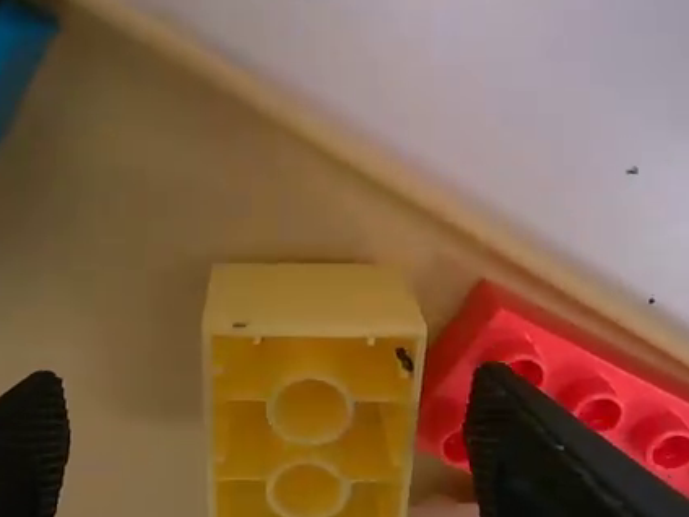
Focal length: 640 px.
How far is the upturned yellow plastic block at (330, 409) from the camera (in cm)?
9.5
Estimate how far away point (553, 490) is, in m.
0.068
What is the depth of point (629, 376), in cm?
10.9
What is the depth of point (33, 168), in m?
0.109
